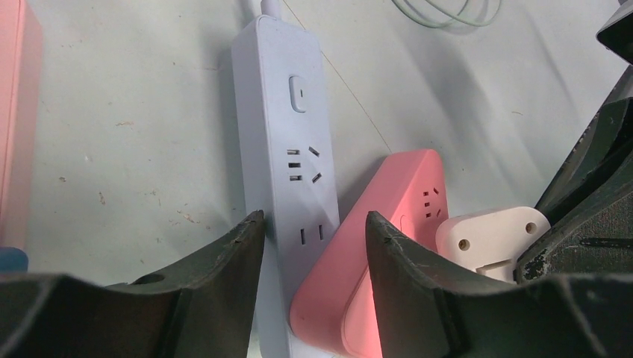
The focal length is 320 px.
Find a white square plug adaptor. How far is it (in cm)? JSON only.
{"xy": [275, 50], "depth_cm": 15.6}
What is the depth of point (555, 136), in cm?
32.4
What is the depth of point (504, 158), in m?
0.284
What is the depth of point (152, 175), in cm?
15.9
